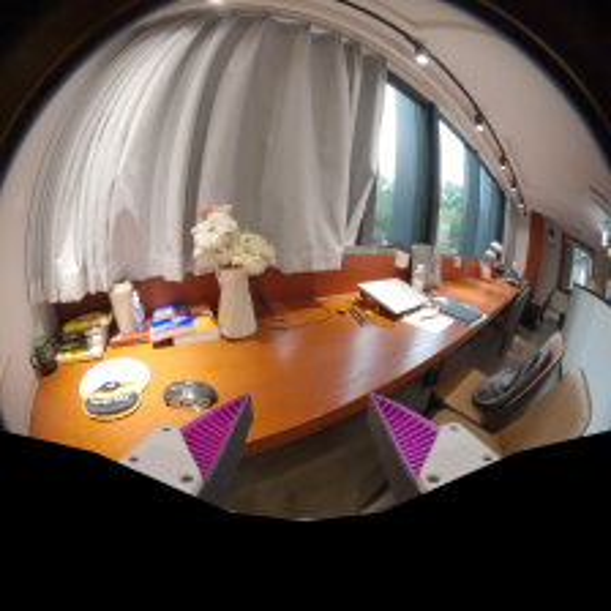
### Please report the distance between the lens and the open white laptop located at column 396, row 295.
Roughly 104.6 centimeters.

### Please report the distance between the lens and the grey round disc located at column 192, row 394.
Roughly 42.2 centimeters.

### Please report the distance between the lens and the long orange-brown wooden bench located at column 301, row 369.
Roughly 59.4 centimeters.

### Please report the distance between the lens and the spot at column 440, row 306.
Roughly 109.1 centimeters.

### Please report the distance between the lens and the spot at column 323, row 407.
Roughly 46.8 centimeters.

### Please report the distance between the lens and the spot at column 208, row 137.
Roughly 57.6 centimeters.

